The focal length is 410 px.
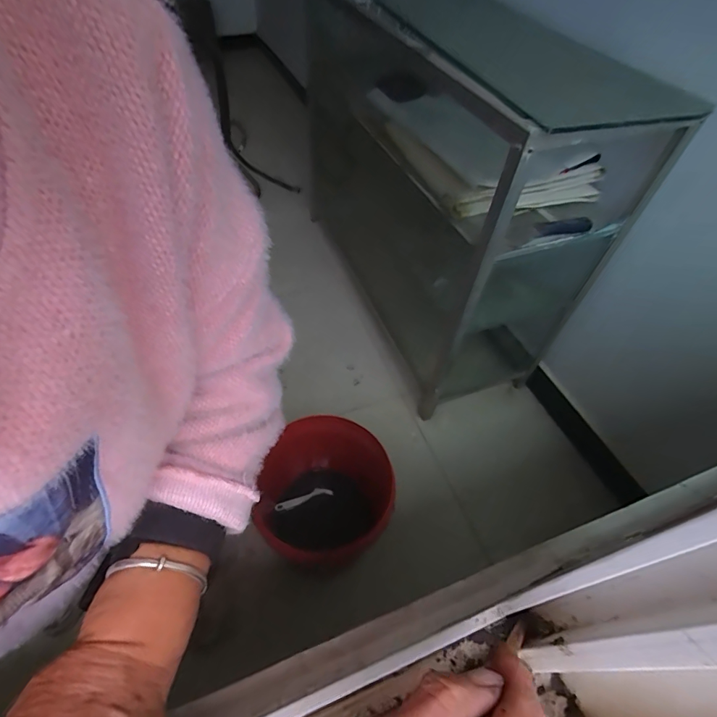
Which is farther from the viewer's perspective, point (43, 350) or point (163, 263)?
point (163, 263)

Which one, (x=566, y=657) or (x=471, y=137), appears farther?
(x=471, y=137)

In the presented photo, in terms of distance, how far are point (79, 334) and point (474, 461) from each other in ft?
3.957

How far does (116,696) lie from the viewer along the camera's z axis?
7.68 inches

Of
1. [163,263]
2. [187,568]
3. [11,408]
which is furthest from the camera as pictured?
[187,568]

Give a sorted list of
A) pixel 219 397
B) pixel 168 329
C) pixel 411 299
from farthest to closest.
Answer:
1. pixel 411 299
2. pixel 219 397
3. pixel 168 329

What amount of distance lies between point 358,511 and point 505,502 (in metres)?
0.413

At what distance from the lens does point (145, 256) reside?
0.180 m

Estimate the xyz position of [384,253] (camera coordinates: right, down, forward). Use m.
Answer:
(0.085, -0.342, 1.323)

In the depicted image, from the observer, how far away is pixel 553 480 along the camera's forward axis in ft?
3.763

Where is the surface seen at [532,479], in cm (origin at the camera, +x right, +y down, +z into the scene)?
(48.8, 33.8, 116.2)

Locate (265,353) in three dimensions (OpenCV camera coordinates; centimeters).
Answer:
(-7.0, -0.4, 30.3)

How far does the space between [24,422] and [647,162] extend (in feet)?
3.462

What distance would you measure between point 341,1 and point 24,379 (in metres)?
1.332

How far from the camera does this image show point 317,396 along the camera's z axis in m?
1.399

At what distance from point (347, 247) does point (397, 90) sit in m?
0.649

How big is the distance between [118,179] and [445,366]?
1019 millimetres

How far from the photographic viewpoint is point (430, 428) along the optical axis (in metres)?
1.269

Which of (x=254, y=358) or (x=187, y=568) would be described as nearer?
(x=187, y=568)

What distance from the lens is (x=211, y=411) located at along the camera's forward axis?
284 mm

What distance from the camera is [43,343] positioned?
134 millimetres

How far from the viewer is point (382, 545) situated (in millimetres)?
1124

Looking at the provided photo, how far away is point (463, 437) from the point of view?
1260 millimetres
